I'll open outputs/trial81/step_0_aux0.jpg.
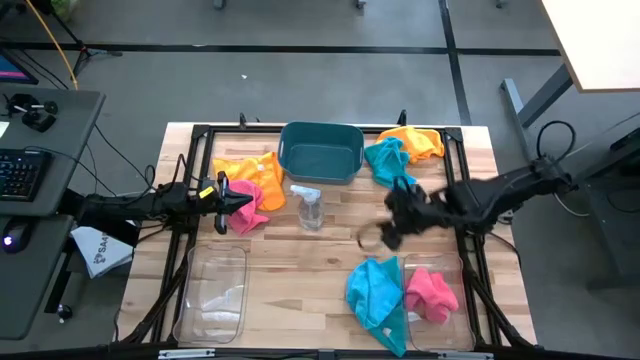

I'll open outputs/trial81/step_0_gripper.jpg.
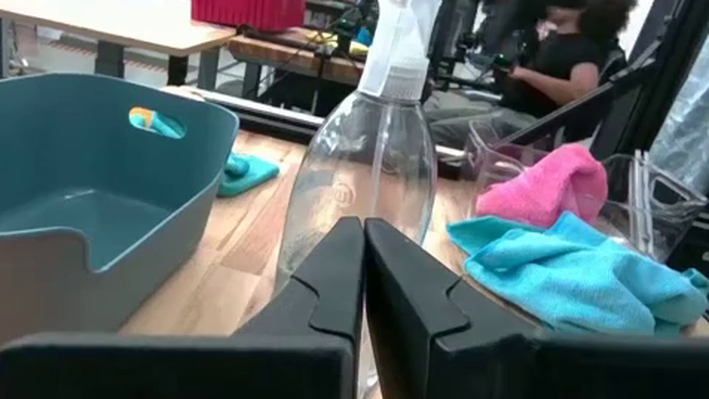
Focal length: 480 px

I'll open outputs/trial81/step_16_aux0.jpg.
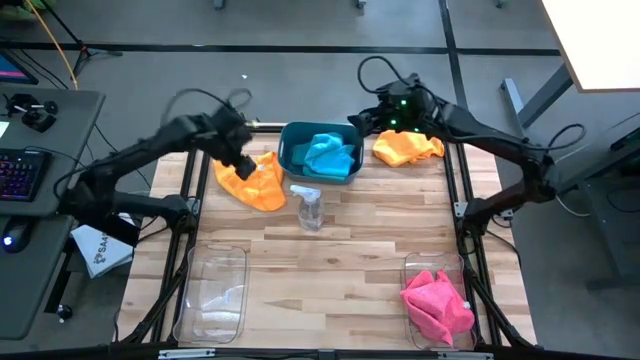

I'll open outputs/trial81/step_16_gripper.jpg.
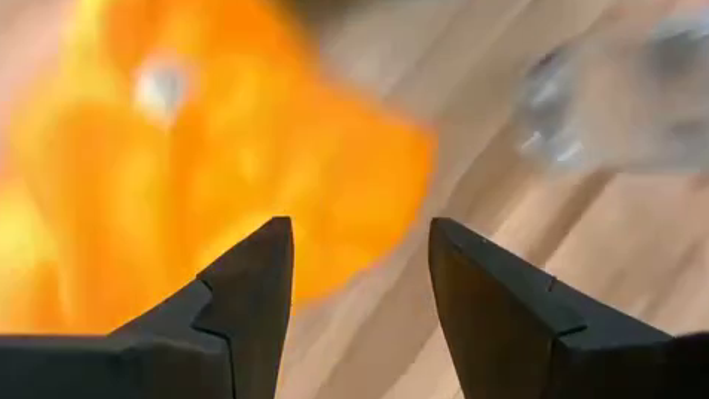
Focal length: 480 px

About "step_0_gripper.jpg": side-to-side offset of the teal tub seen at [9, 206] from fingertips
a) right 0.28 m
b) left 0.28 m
b

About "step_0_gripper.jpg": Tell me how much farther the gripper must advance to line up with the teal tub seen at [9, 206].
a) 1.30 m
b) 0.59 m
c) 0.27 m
c

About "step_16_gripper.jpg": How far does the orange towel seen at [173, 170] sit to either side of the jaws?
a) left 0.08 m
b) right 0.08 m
a

